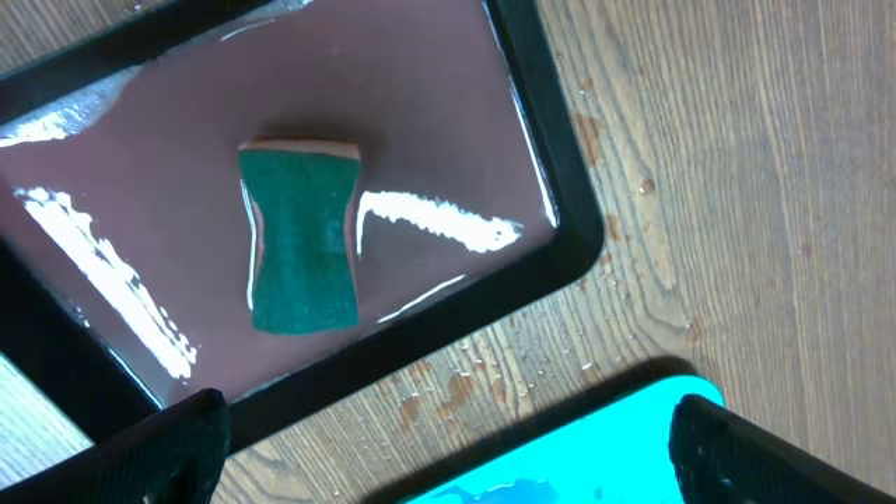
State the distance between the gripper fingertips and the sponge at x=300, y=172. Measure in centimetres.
Approx. 14.2cm

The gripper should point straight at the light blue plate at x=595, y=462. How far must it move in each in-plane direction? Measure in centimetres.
10.9cm to the right / 21.6cm down

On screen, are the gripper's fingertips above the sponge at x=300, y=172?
No

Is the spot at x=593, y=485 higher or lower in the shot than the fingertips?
Lower

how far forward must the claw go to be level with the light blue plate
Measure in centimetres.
Approx. 16.4cm

